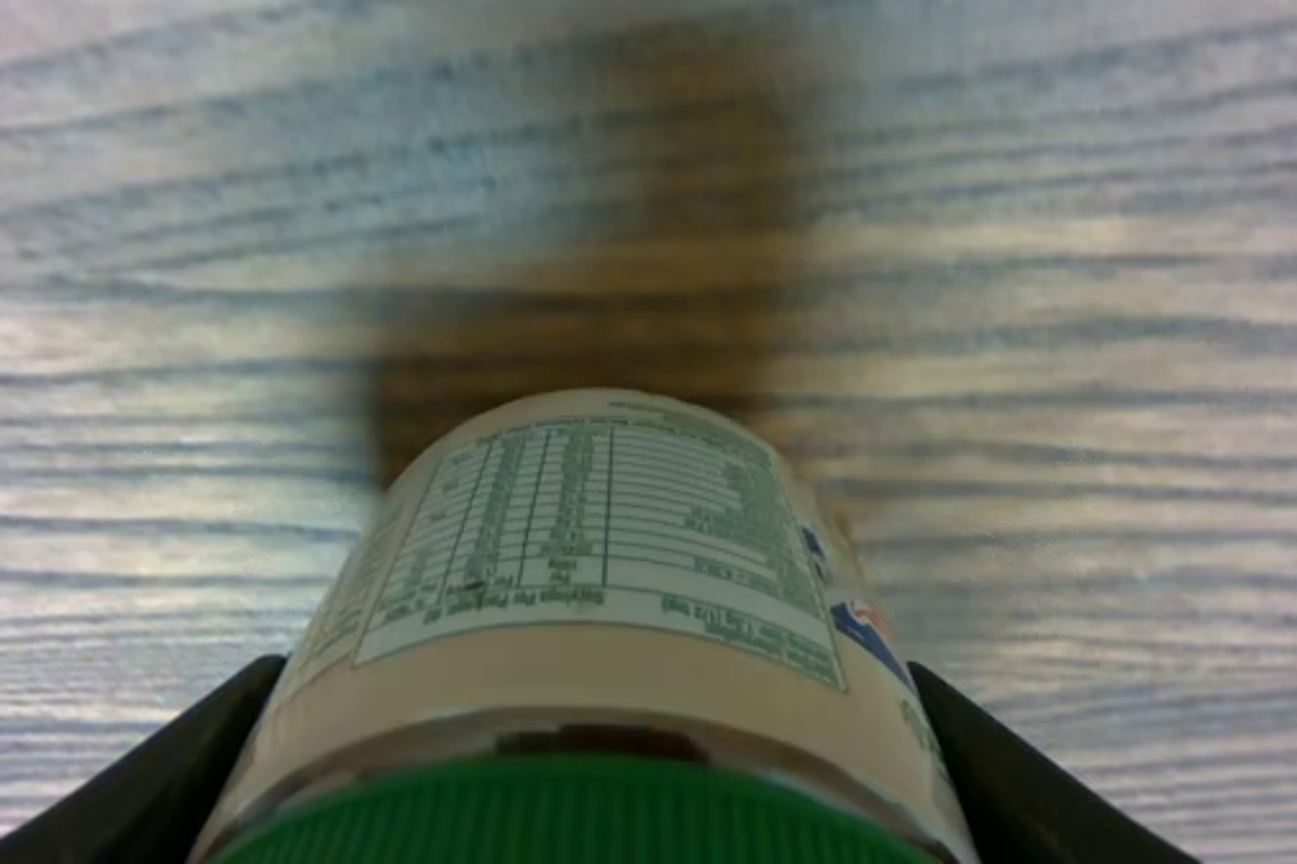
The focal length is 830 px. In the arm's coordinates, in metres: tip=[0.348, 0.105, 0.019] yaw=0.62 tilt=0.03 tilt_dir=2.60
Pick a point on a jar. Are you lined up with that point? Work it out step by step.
Jar: pixel (593, 557)
Spot straight below the gripper: (602, 573)
Offset right in the picture ~ 0.000 m
Offset up in the picture ~ 0.027 m
Picture right, in the arm's axes = (cos(yaw), sin(yaw)) = (cos(0.62), sin(0.62)) = (0.814, 0.581)
Picture up, in the arm's axes = (-sin(yaw), cos(yaw)) = (-0.581, 0.814)
Move = offset right * picture right + offset up * picture up = 0.000 * (0.814, 0.581) + 0.027 * (-0.581, 0.814) = (-0.016, 0.022) m
New position = tip + move = (0.348, 0.105) + (-0.016, 0.022) = (0.332, 0.127) m
Length of the move = sqrt((-0.016)**2 + 0.022**2) = 0.027 m
Lined up (within 0.02 m)? 0.027 >= 0.02, so no
